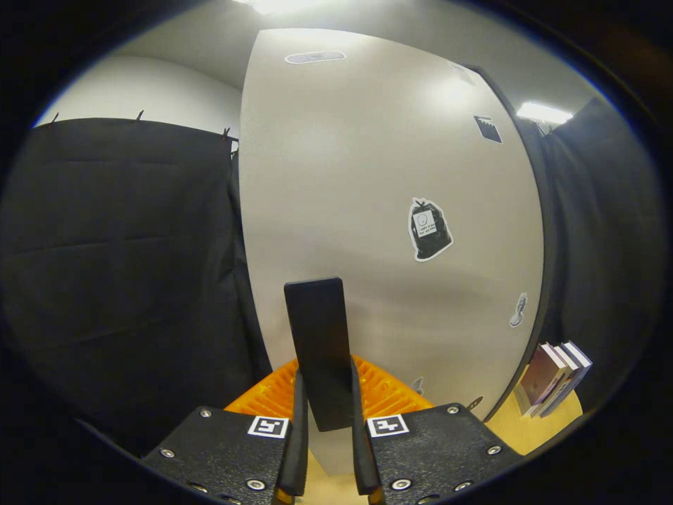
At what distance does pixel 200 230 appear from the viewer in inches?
39.34

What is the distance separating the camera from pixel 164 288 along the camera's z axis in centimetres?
78.1

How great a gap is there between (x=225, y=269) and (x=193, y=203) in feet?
1.410

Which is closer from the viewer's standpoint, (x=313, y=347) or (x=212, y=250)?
(x=313, y=347)

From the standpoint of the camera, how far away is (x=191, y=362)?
813 millimetres

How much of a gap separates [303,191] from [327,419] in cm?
17.1

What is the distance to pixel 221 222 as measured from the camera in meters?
1.116

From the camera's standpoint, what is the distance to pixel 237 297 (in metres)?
1.109

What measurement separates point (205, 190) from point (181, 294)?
613 mm

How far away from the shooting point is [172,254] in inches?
33.26

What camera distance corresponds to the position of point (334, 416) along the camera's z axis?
4.33 inches

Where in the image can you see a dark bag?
[429,229]

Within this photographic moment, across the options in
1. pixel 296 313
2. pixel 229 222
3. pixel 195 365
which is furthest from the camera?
pixel 229 222

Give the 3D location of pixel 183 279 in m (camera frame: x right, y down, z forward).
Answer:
(-0.709, 0.136, 0.889)

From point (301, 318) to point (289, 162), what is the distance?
0.366 feet

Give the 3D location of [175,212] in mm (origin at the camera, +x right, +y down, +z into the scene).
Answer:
(-736, -218, 855)

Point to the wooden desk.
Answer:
(530,428)

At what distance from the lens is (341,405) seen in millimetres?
110

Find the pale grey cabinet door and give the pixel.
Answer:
(369,196)
